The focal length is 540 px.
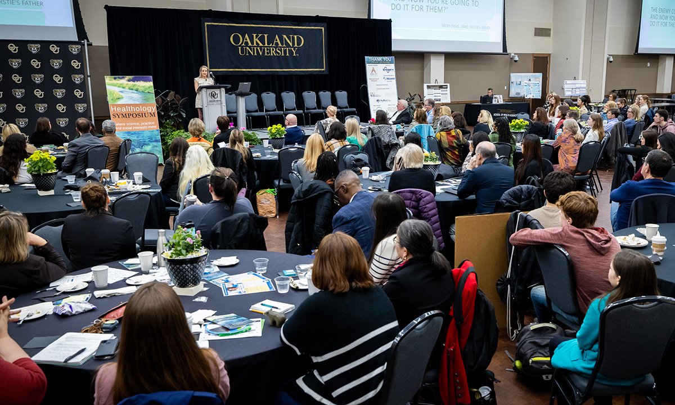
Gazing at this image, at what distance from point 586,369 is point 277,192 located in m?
5.63

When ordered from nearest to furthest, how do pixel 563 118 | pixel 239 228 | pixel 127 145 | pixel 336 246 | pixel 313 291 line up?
pixel 336 246 < pixel 313 291 < pixel 239 228 < pixel 127 145 < pixel 563 118

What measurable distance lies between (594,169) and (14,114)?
35.9 feet

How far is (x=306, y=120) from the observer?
15.2 metres

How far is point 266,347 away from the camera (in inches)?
88.2

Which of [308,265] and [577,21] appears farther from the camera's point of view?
[577,21]

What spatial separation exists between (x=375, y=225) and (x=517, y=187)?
5.18 ft

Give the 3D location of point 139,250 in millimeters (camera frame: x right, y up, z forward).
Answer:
(-1751, -426, 4754)

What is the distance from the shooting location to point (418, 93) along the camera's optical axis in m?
17.3

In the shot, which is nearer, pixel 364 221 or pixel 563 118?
pixel 364 221

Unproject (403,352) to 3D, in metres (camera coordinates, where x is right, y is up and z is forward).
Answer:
(0.26, -0.59, 2.11)

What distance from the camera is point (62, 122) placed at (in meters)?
11.2

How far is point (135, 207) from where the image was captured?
4738 millimetres

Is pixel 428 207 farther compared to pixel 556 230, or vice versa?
pixel 428 207

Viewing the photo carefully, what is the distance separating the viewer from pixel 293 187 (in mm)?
6426

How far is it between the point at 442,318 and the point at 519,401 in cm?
132

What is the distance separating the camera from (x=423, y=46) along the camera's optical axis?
55.0 feet

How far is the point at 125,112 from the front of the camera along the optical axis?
10.5 meters

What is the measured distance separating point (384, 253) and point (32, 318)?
1.82 meters

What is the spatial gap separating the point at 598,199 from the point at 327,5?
9986 millimetres

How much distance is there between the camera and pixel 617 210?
15.8 feet

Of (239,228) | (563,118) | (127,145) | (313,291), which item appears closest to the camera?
(313,291)

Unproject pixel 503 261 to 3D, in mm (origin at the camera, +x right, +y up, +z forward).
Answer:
(1242, -444, 4012)
